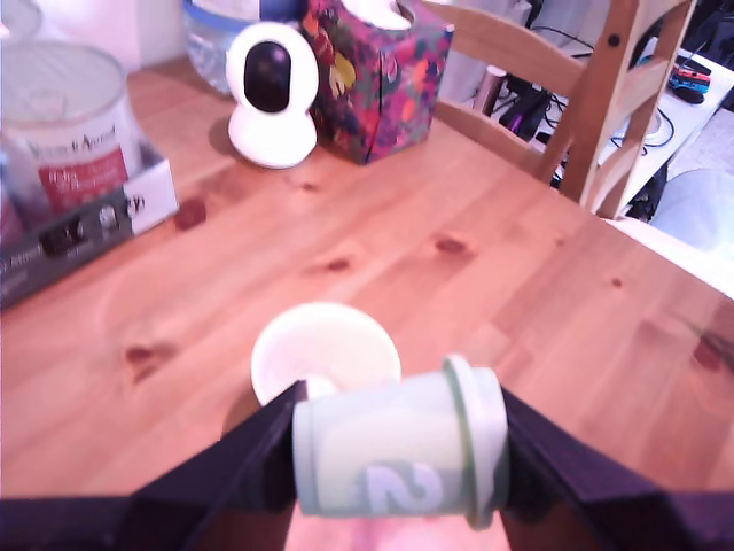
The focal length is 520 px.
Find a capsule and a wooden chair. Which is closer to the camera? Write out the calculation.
Capsule: at (400, 458), depth ~ 10.0 cm
Wooden chair: at (596, 105), depth ~ 65.9 cm
Depths: 10.0 < 65.9
Answer: capsule
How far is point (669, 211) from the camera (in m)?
1.400
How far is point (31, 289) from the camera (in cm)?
37.2
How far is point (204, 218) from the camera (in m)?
0.449
